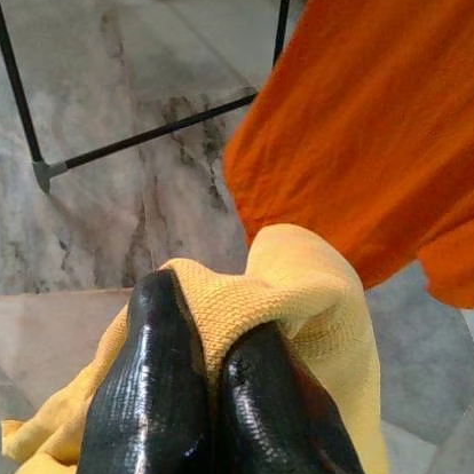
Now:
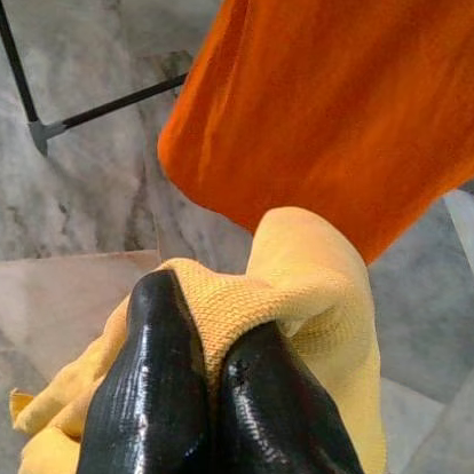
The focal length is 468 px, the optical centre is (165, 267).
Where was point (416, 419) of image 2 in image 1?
[409, 461]
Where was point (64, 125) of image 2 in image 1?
[67, 165]
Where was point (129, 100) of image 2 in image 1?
[131, 142]
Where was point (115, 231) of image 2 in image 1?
[113, 268]
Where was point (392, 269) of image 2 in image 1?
[383, 310]
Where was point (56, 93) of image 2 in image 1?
[60, 134]
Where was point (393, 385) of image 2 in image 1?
[386, 426]
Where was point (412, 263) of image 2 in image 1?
[403, 304]
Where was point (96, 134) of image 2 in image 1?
[97, 174]
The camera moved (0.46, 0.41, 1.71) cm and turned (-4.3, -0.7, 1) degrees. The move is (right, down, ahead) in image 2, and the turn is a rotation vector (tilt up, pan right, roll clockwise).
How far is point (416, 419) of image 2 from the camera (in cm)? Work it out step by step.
Match in image 1: (409, 461)
Lens distortion: small
Without the rotation = (409, 461) rotated by (4.3, 0.7, -1) degrees = (413, 418)
Shift in x = 413 - 416 = -3 px, too small to triangulate
Depth by eye ≈ 79.9 cm
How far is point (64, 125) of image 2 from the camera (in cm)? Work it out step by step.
Match in image 1: (67, 165)
Lens distortion: small
Without the rotation = (67, 165) rotated by (4.3, 0.7, -1) degrees = (69, 130)
Shift in x = 69 - 64 = 5 px, too small to triangulate
Depth by eye ≈ 81.8 cm
